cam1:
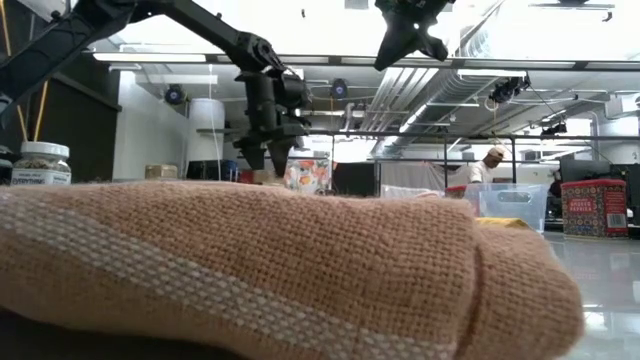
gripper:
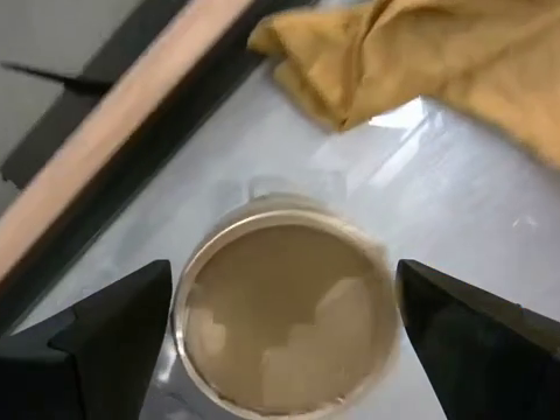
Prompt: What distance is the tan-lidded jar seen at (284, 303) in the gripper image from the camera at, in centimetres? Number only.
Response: 9.9

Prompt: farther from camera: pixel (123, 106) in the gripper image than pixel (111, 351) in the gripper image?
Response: Yes.

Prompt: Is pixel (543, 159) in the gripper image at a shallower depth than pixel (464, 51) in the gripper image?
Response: No.

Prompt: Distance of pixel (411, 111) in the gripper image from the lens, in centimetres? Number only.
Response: 19.9

